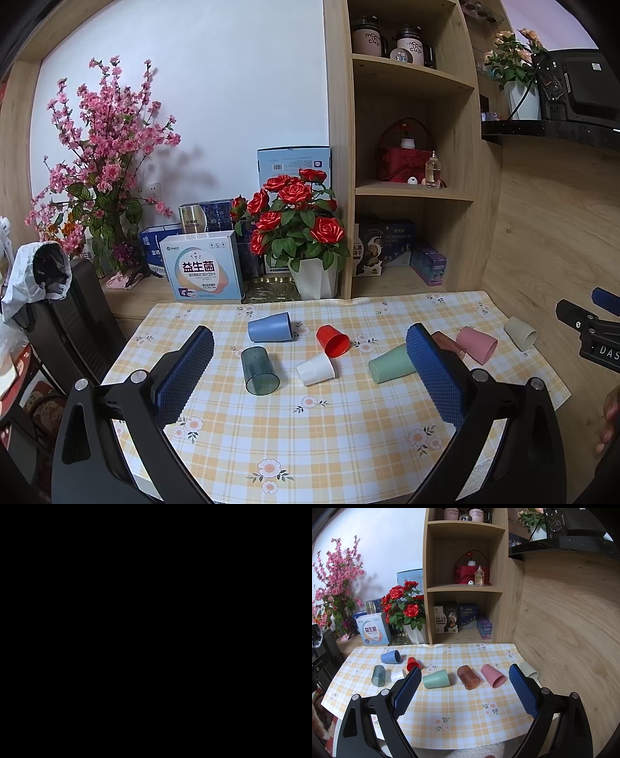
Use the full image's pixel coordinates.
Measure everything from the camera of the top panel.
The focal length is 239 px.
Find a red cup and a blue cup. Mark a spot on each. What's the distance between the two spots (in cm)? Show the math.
Red cup: pixel (332, 341), depth ~ 54.7 cm
Blue cup: pixel (270, 327), depth ~ 56.7 cm
Difference in the image plane ~ 15.4 cm
Depth difference = 56.7 - 54.7 = 2.0 cm
Straight-line distance = sqrt(difference in the image plane**2 + depth difference**2) = sqrt(15.4**2 + 2.0**2) = 15.5 cm
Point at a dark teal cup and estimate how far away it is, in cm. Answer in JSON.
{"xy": [259, 370], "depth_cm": 42.3}
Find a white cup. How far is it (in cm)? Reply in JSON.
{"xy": [316, 369], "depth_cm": 44.7}
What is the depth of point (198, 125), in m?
0.834
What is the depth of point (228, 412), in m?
0.389
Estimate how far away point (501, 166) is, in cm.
57.0
